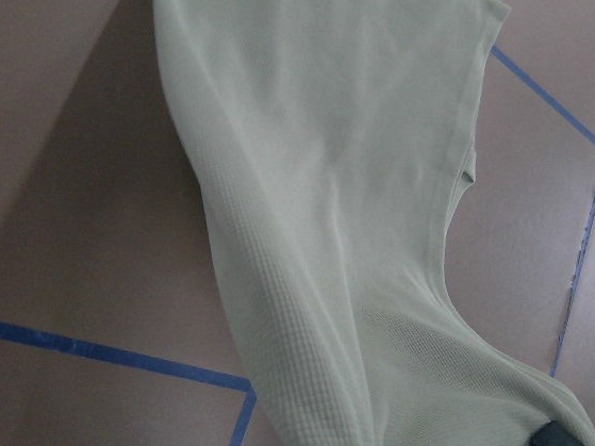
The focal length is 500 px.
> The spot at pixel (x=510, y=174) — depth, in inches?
20.8
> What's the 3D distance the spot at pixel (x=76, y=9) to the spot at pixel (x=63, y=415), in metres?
0.254
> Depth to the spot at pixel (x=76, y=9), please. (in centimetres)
31.3
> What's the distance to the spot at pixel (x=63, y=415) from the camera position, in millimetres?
310
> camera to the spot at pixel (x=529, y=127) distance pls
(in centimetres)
54.5
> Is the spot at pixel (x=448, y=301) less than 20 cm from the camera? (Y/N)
N
